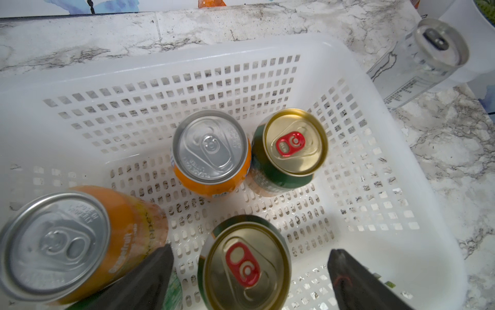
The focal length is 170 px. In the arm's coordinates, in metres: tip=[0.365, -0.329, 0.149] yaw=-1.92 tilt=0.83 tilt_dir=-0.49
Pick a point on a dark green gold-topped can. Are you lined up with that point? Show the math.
Dark green gold-topped can: pixel (245, 265)
Where the gripper would land, going straight down: (246, 252)
Error right in the picture ≈ 0.001 m
Error up in the picture ≈ -0.007 m
Picture right, in the arm's axes = (cos(yaw), sin(yaw)) = (cos(-1.92), sin(-1.92)) = (-0.342, -0.940)
Picture up, in the arm's axes = (-sin(yaw), cos(yaw)) = (0.940, -0.342)
Move = error right × picture right + error up × picture up = 0.001 × (-0.342, -0.940) + (-0.007) × (0.940, -0.342) = (-0.007, 0.001) m
Target = tip + move = (0.365, -0.329) + (-0.007, 0.001) = (0.358, -0.328) m
Distance to move = √((-0.007)² + 0.001²) = 0.007 m
Lined up (within 0.02 m)? 0.007 < 0.02, so yes
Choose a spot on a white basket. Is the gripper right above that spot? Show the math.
White basket: pixel (80, 78)
Where the gripper would land, going straight down: (246, 252)
Error right in the picture ≈ -0.137 m
Error up in the picture ≈ 0.122 m
Picture right, in the arm's axes = (cos(yaw), sin(yaw)) = (cos(-1.92), sin(-1.92)) = (-0.342, -0.940)
Picture up, in the arm's axes = (-sin(yaw), cos(yaw)) = (0.940, -0.342)
Move = error right × picture right + error up × picture up = -0.137 × (-0.342, -0.940) + 0.122 × (0.940, -0.342) = (0.162, 0.087) m
Target = tip + move = (0.365, -0.329) + (0.162, 0.087) = (0.527, -0.242) m
Distance to move = √(0.162² + 0.087²) = 0.184 m
Lined up (within 0.02 m)? 0.184 ≥ 0.02, so no
